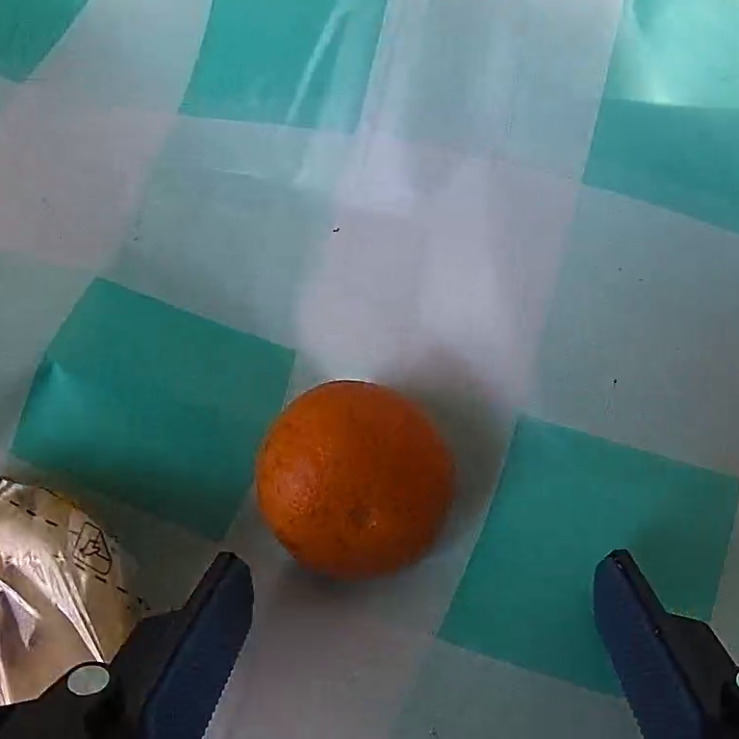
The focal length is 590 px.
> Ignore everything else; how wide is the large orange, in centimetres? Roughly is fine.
~4cm
